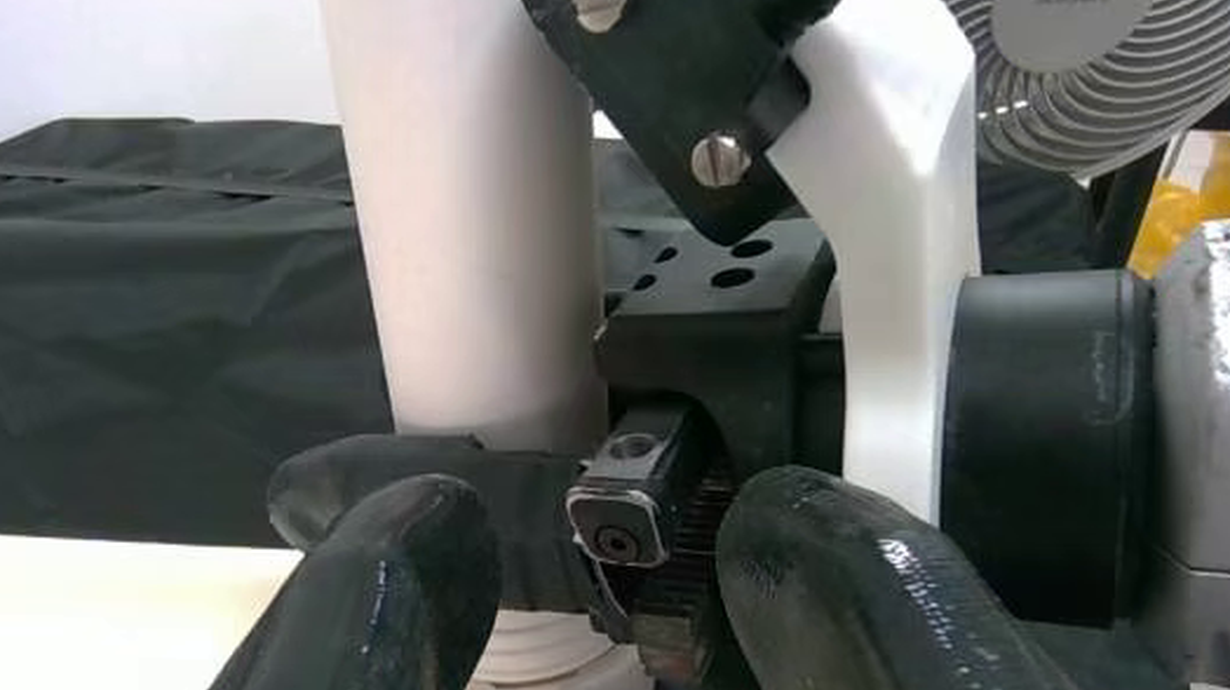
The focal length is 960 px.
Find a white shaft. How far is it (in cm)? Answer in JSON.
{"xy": [470, 125], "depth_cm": 13.0}
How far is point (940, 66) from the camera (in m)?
0.105
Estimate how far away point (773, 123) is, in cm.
9.9
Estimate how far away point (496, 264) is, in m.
0.141
